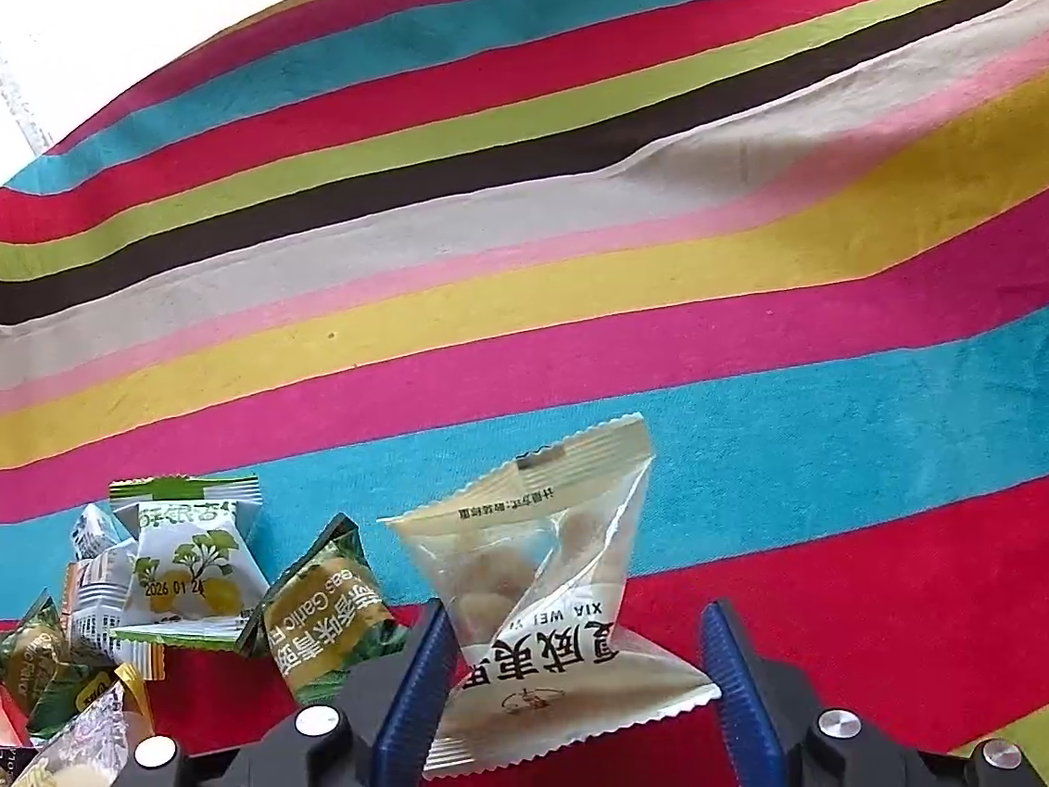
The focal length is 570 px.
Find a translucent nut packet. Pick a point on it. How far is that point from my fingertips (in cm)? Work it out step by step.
Where the fingertips would meet: pixel (584, 628), depth ~ 12.9 cm
Translucent nut packet: pixel (527, 555), depth ~ 11.5 cm
Ahead = object depth - fingertip depth = 11.5 - 12.9 = -1.4 cm
Right of the fingertips ~ -1.2 cm
Down from the fingertips ~ -1.9 cm
Total distance = sqrt(ahead**2 + right**2 + down**2) = sqrt((-1.4)**2 + (-1.2)**2 + (-1.9)**2) = 2.6 cm
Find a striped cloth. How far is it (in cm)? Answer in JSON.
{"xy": [908, 220], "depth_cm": 19.7}
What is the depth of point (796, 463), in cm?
16.4
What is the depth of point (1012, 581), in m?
0.128
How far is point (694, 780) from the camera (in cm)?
11.8
